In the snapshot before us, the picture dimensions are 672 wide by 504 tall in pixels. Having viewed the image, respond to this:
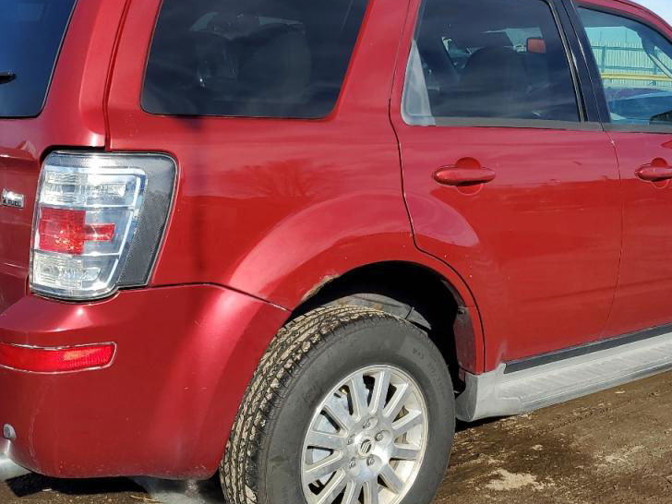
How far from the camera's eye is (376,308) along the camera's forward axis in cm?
315

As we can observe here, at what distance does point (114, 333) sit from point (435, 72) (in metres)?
1.47

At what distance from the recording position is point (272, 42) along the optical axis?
291cm

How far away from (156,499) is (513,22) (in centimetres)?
223

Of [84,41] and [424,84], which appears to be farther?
[424,84]

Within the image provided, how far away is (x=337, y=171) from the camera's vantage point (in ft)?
9.53

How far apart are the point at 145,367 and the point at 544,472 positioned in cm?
195

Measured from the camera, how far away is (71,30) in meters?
2.65

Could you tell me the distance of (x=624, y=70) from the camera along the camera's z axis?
407cm

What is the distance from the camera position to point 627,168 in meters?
3.79

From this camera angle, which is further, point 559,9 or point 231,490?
point 559,9

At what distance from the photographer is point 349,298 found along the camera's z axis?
10.4 ft

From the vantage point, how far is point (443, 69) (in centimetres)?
333

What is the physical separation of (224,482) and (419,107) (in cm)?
139

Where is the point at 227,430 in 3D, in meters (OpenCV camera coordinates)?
(-0.32, 0.53, 2.79)

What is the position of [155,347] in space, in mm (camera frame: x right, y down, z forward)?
(-495, 262, 2611)

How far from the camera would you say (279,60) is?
9.56 ft

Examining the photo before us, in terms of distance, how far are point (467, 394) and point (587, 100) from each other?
131cm

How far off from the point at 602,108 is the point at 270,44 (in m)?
1.61

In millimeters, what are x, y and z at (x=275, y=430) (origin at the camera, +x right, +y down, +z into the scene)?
(-177, 525, 2779)

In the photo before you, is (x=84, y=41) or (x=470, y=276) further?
(x=470, y=276)
